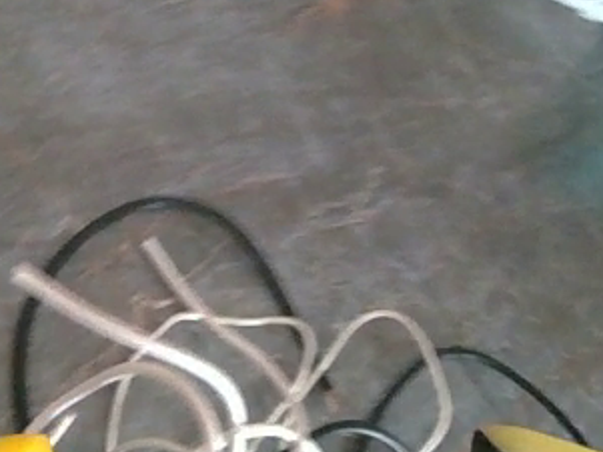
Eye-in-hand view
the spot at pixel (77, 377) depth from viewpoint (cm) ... 20
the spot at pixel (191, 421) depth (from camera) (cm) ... 21
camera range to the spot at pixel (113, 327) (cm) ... 20
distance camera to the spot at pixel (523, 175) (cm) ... 33
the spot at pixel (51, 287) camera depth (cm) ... 20
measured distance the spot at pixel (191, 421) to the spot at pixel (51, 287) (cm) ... 5
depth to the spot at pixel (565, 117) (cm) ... 37
